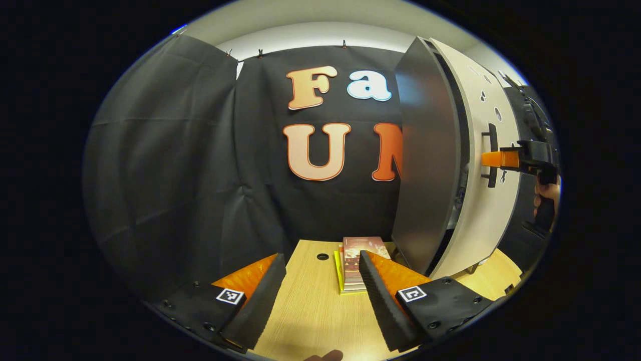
The surface at (194, 195) appears at a camera distance of 517 mm.
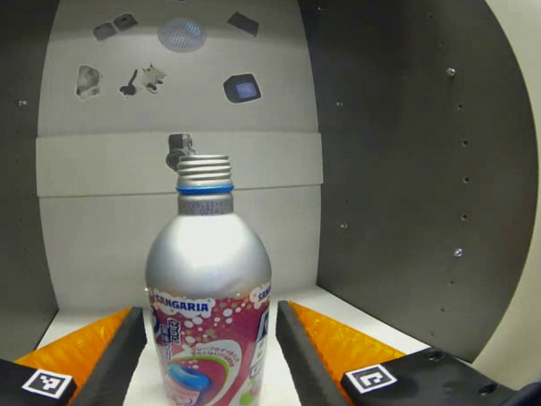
The surface at (161, 221) appears at a camera distance of 305 mm.
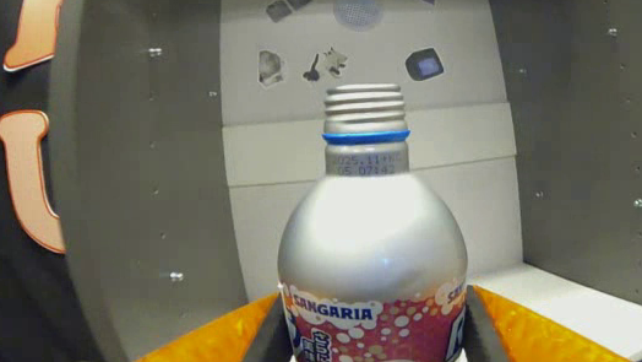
The surface at (641, 160) appears at a camera distance of 239 mm.
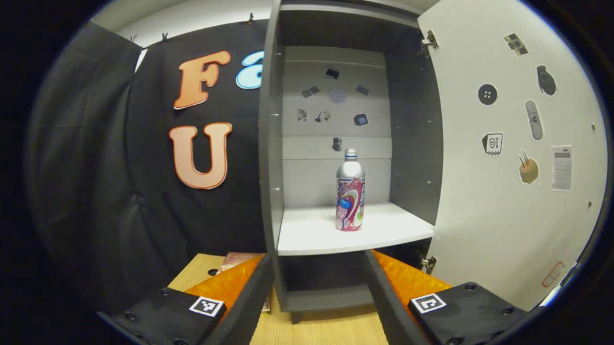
The surface at (426, 143) appears at a camera distance of 419 mm.
